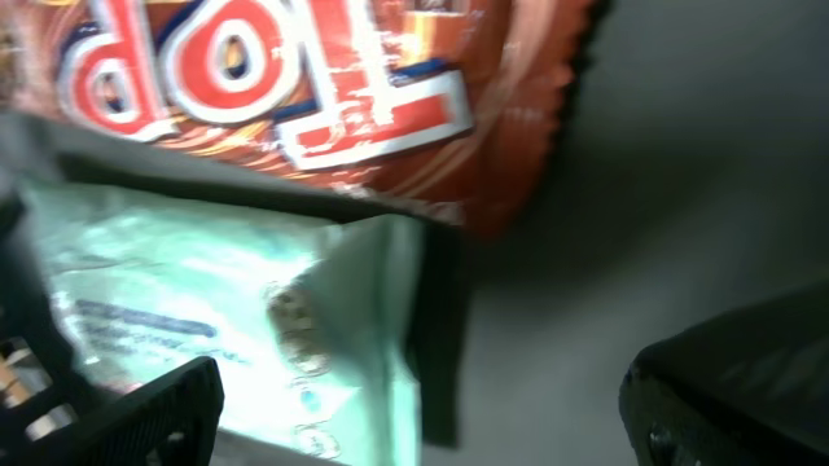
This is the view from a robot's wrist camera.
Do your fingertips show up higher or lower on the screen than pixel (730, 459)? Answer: higher
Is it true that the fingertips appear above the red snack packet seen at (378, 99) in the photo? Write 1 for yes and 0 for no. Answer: 0
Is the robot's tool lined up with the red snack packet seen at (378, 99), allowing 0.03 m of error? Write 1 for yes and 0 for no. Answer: 0
